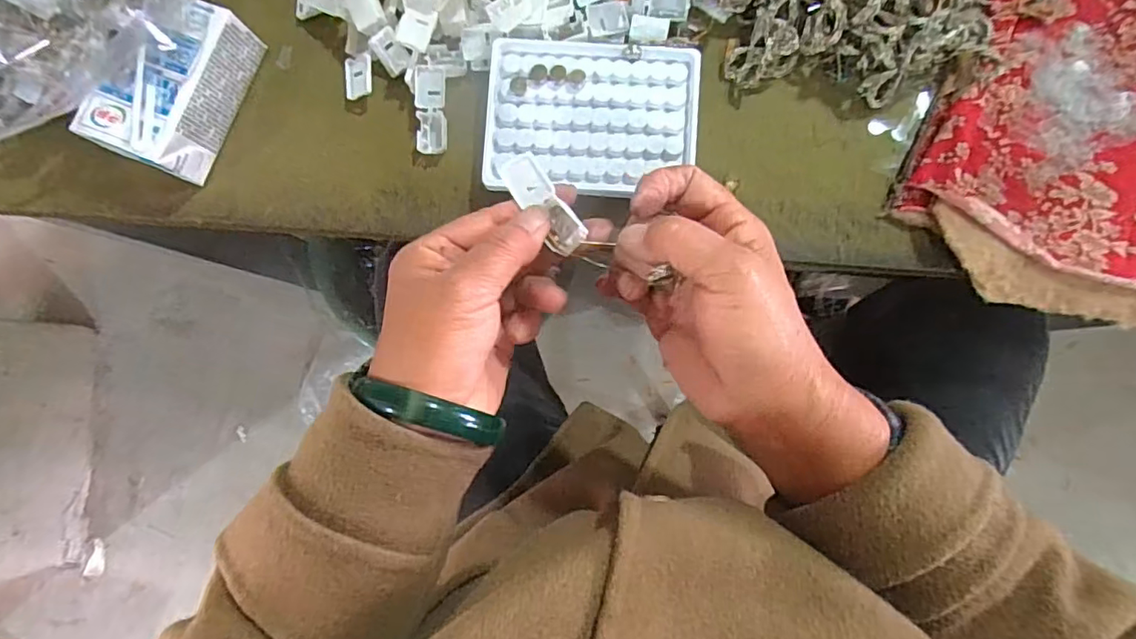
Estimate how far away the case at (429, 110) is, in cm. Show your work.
Endpoints: (428, 65), (430, 155)
Physical span ≈ 5.9 cm
Apparent span = √((430 − 428)² + (155 − 65)²) = 90 px
Focal length ≈ 560 px
Distance = focal length × physical span ÷ apparent span = 560 × 5.9 ÷ 90 = 36.7 cm
